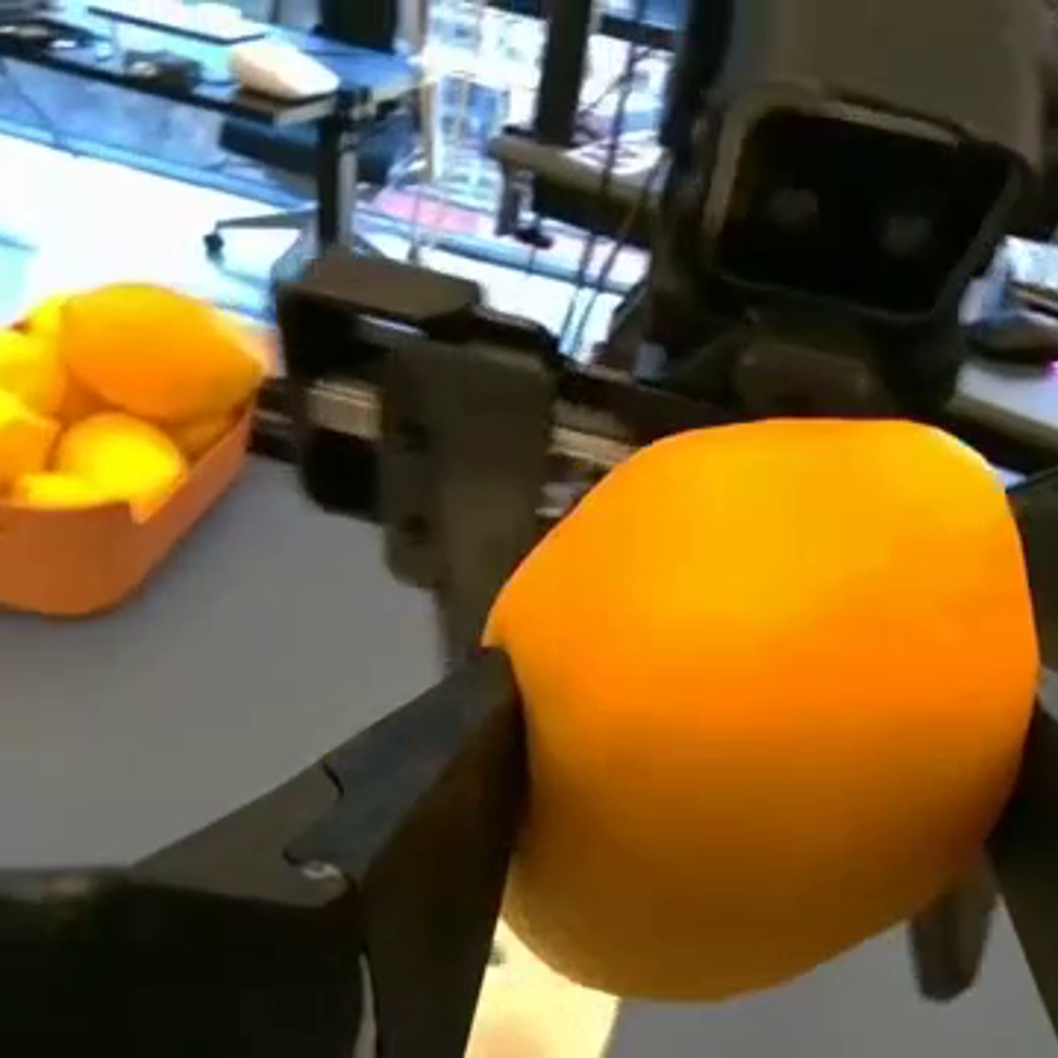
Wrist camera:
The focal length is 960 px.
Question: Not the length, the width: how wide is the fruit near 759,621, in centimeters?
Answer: 4.7 cm

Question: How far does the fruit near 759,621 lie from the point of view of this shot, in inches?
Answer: 3.2 in

